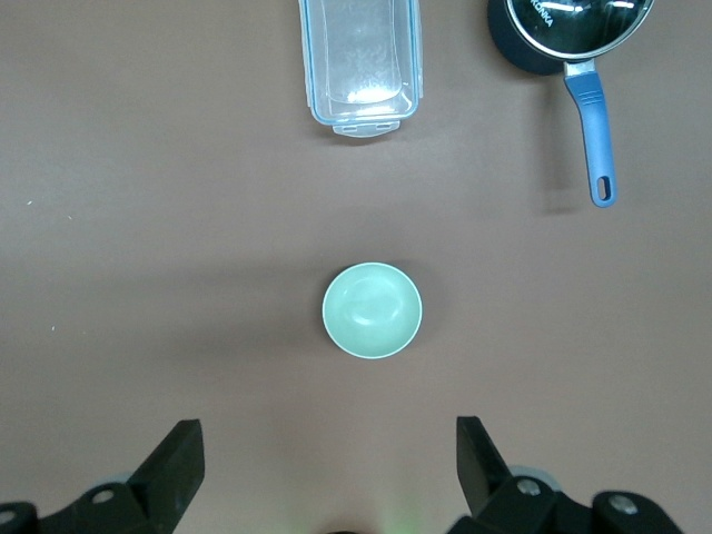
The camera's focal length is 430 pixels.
Input: Ignoring the half of the frame that the blue handle is in, which half remains to look at, right or left? Return JSON.
Output: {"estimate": "left"}
Input: If the two vertical halves of the frame changed places, would the blue handle be found to the right of the centre line? Return JSON.
Output: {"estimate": "no"}
